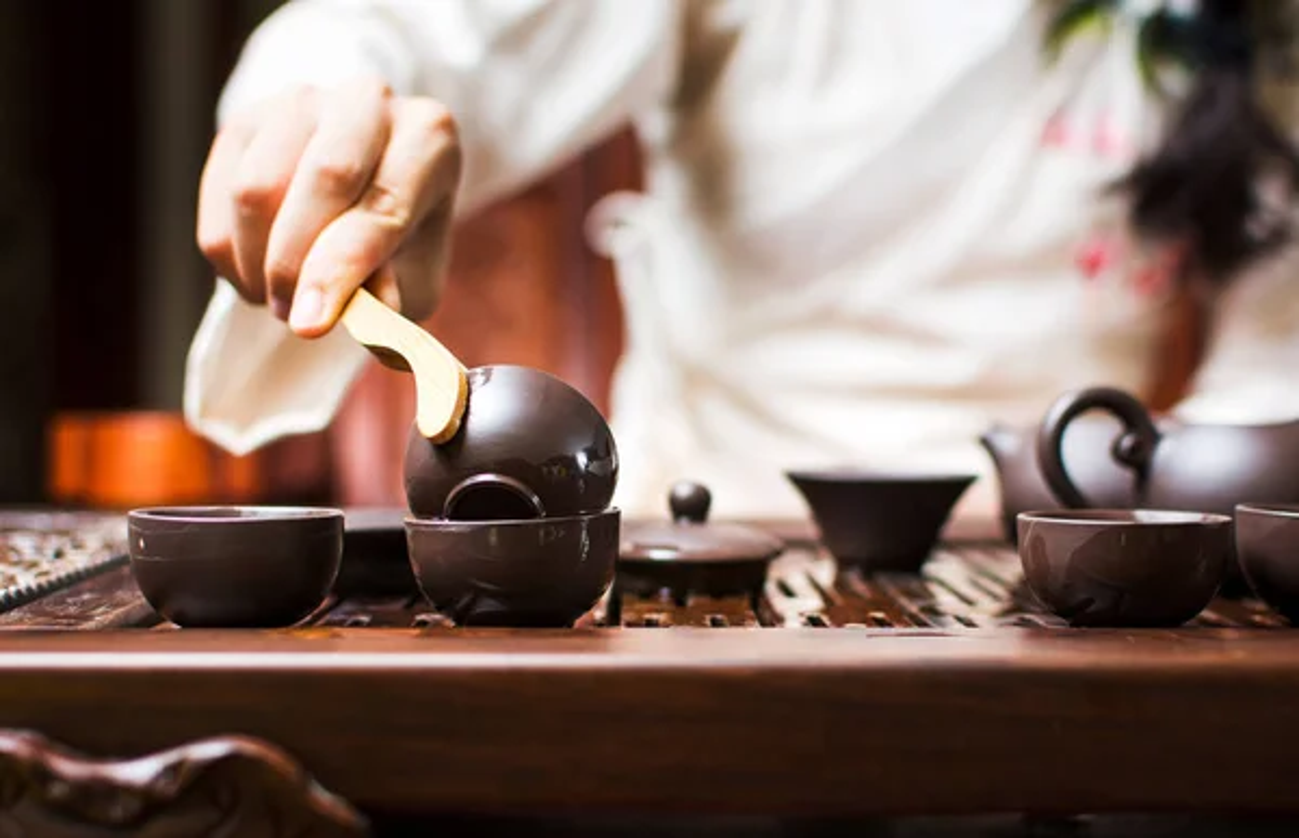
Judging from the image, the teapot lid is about 6 centimeters long.
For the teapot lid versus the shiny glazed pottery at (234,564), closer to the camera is the shiny glazed pottery.
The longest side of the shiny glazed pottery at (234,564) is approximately 6 centimeters.
